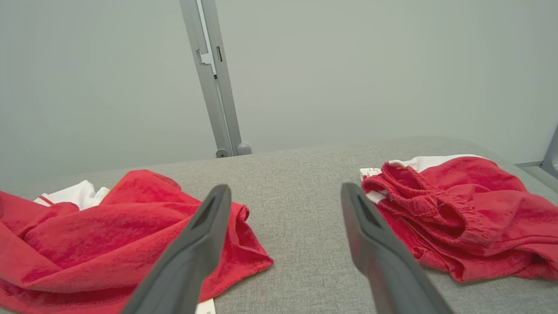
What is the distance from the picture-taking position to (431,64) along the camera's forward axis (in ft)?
2.025

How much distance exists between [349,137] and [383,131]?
0.276 ft

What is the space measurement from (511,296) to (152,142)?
0.697 m

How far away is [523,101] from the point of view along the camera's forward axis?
0.674m

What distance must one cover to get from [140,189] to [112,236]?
57mm

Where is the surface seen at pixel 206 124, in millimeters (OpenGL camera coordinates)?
(-171, 77, -658)

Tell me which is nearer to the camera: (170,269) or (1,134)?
(170,269)

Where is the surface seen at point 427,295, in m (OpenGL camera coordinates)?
(0.035, -0.032, -0.063)

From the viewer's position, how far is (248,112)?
25.45 inches

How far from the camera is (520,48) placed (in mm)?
611

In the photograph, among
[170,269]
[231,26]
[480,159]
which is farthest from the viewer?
[231,26]

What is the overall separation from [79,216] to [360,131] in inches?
23.24

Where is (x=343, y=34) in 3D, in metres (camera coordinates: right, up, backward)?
(0.130, 0.249, -0.574)

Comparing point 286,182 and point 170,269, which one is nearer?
point 170,269

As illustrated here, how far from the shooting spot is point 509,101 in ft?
2.208

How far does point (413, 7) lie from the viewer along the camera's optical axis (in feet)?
1.830

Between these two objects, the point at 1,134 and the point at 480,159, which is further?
the point at 1,134

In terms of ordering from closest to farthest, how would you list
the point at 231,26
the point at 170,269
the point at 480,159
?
the point at 170,269 < the point at 480,159 < the point at 231,26

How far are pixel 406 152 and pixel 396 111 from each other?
0.932ft

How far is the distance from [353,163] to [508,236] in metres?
0.198

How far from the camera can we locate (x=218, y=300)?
217 millimetres

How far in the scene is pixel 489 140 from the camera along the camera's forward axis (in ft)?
2.393

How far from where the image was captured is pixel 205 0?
21.08 inches
